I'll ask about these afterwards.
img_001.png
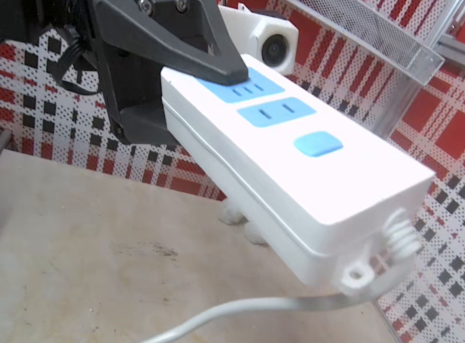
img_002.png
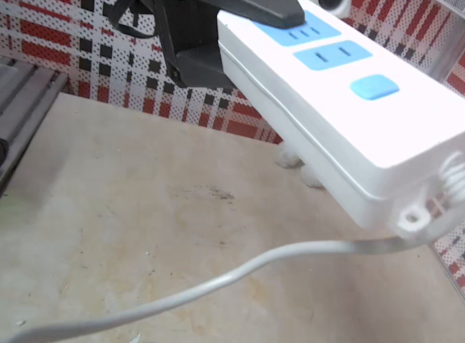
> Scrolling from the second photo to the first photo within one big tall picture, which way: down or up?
up
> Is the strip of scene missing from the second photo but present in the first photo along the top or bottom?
top
